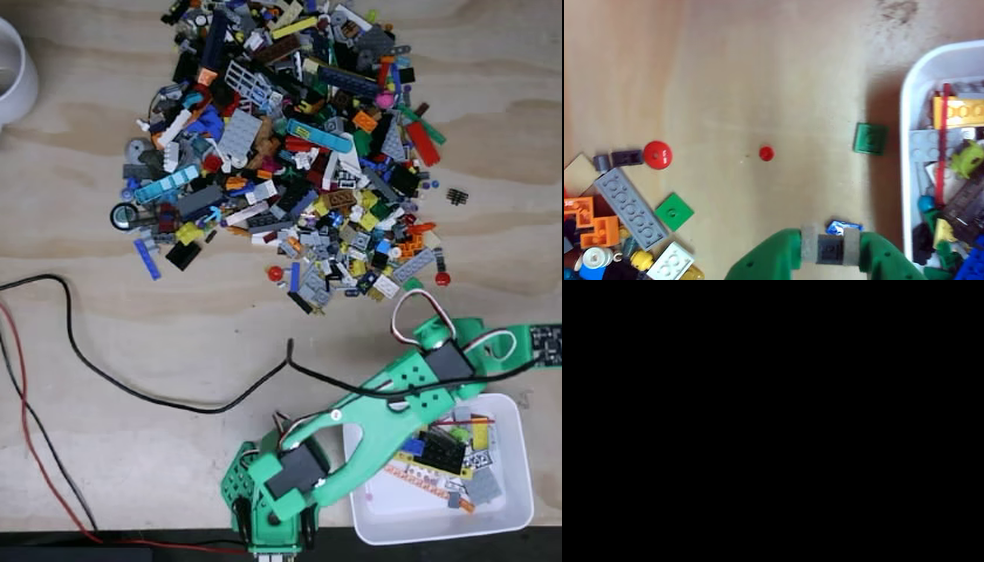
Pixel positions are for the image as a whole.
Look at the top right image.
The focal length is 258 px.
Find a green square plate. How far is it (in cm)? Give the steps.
Location: (868, 138)
Opposite edges: (855, 136), (885, 141)
Span in the image = sqrt((885 - 855)^2 + (141 - 136)^2) = 30 px
Physical span ≈ 1.8 cm
Depth = focal length * physical span / span in the image = 258 * 1.8 / 30 = 15.5 cm
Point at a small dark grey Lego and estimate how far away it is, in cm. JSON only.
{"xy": [828, 251], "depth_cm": 10.7}
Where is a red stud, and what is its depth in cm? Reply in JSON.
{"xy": [766, 152], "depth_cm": 16.0}
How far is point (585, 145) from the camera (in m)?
0.17
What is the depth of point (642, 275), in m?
0.16
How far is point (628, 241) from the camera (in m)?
0.15
